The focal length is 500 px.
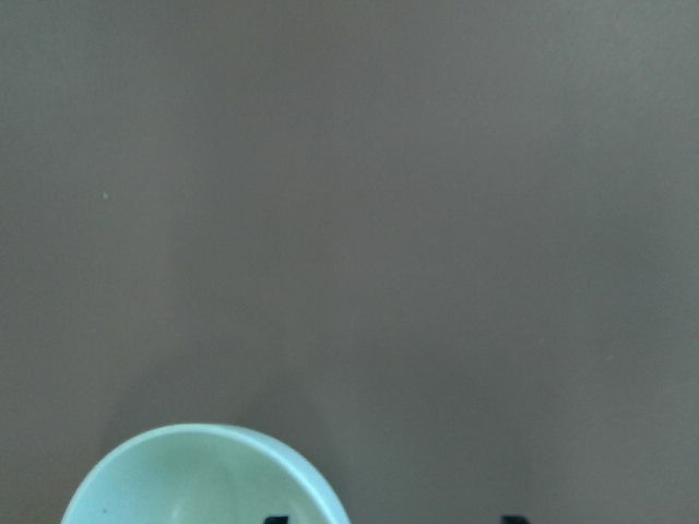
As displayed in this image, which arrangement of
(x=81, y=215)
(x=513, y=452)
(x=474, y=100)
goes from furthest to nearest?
(x=81, y=215) → (x=474, y=100) → (x=513, y=452)

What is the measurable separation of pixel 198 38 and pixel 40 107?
10.7 cm

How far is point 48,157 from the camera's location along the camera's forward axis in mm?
296

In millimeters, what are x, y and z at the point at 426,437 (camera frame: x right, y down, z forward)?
(34, 80, 229)

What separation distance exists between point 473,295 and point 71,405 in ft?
0.726

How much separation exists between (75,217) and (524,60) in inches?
9.94

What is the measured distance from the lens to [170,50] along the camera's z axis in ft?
0.931

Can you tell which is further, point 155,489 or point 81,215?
point 81,215

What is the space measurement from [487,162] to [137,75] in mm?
201

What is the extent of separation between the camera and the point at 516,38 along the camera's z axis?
0.785 feet

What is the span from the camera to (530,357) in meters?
0.223

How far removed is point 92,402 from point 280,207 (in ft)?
0.480

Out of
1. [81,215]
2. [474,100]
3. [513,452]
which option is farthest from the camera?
[81,215]

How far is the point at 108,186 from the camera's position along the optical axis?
28.4cm

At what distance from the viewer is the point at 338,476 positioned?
236mm

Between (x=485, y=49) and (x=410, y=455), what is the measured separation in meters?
0.194

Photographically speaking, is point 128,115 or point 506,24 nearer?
point 506,24

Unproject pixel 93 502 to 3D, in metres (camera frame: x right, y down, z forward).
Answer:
(-0.112, 0.105, 0.218)

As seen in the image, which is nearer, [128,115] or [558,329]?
[558,329]

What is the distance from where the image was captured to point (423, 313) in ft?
0.773

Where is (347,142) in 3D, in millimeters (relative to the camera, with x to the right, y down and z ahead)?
(-2, -59, 253)

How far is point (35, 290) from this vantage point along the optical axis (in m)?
0.287

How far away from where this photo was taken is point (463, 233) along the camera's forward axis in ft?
0.772
